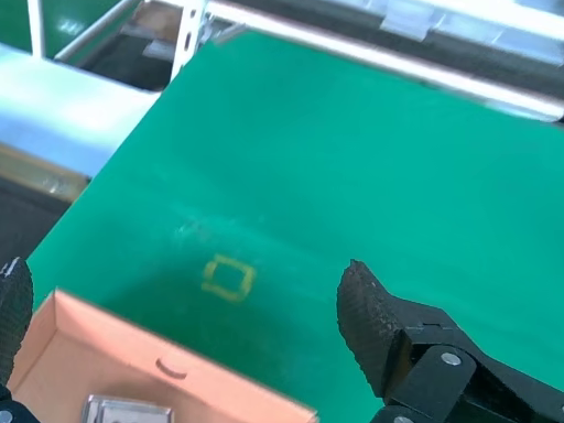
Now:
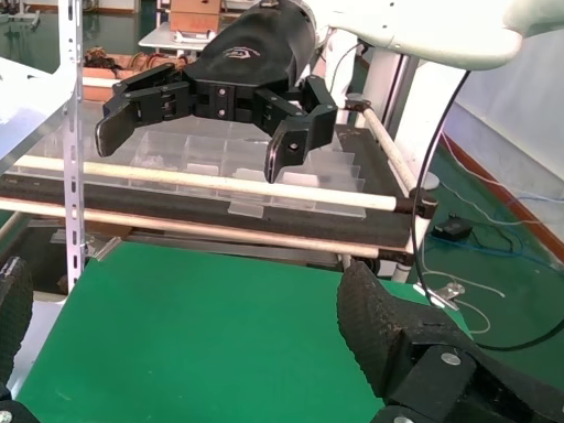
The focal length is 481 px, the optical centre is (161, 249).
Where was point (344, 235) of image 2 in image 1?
[528, 80]
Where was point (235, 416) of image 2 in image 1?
[369, 242]
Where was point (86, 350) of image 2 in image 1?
[193, 132]
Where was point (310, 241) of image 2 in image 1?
[477, 82]
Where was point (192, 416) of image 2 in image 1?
[315, 230]
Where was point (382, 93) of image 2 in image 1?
out of view
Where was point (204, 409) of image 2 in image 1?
[331, 225]
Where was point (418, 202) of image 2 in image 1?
out of view
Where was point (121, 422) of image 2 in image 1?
[228, 216]
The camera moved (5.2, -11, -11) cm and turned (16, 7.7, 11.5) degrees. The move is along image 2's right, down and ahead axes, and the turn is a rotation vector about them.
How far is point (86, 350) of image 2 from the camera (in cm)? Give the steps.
Same point in image 1: (193, 132)
Lens distortion: small
Corrected for the turn = (193, 132) rotated by (-16, -7.7, -11.5) degrees = (118, 270)
Disparity in y = 270 - 350 = -80 px
Pixels from centre = 270 - 249 = 21 px
Depth = (focal length * move down - pixels from centre * move ahead) / disparity = (481 * (-11) - 21 * (-11)) / (-80) = (-5291 - (-231)) / (-80) = -5060 / (-80) = 63.2 cm
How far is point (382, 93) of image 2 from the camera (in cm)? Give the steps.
Same point in image 1: out of view, so can't triangulate
Depth ~ 181.0 cm
